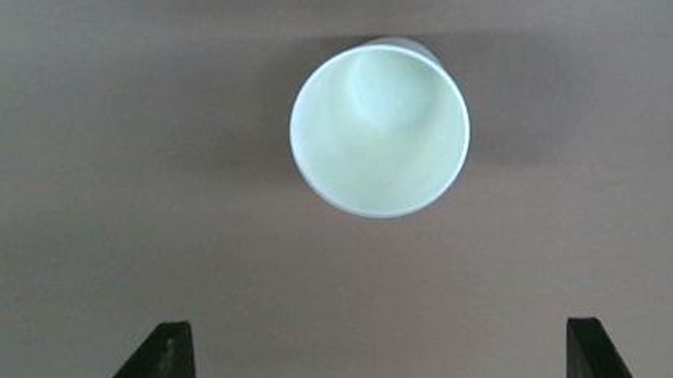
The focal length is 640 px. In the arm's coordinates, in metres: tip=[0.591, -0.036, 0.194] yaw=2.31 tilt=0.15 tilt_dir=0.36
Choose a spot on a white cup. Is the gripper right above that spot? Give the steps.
White cup: pixel (379, 120)
Spot straight below the gripper: (416, 123)
Error right in the image ≈ -0.021 m
Error up in the image ≈ 0.001 m
Image right, in the arm's axes = (cos(yaw), sin(yaw)) = (cos(2.31), sin(2.31)) = (-0.674, 0.739)
Image up, in the arm's axes = (-sin(yaw), cos(yaw)) = (-0.739, -0.674)
Move = error right × image right + error up × image up = -0.021 × (-0.674, 0.739) + 0.001 × (-0.739, -0.674) = (0.013, -0.016) m
Target = tip + move = (0.591, -0.036) + (0.013, -0.016) = (0.604, -0.052) m
Distance to move = √(0.013² + (-0.016)²) = 0.021 m
Lined up (within 0.02 m)? 0.021 ≥ 0.02, so no
